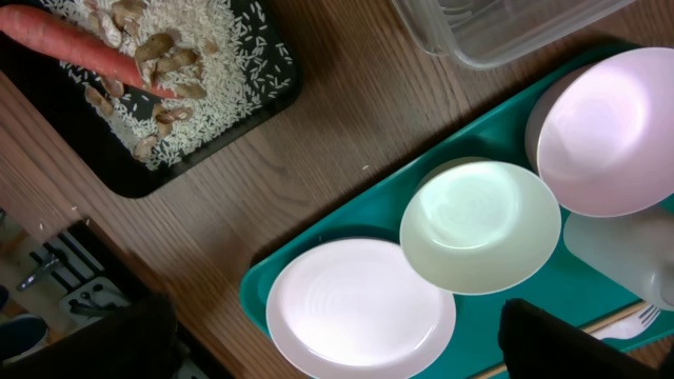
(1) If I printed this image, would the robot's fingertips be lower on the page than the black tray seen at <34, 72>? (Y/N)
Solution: Y
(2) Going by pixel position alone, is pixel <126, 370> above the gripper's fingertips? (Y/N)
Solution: N
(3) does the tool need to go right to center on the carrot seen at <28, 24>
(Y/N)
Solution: N
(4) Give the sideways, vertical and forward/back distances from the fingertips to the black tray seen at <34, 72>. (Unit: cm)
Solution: 24.4 centimeters to the left, 3.8 centimeters up and 21.5 centimeters forward
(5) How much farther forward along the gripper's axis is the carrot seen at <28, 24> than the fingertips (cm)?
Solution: 20.2 centimeters
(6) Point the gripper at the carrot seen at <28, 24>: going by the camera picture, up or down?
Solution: Up
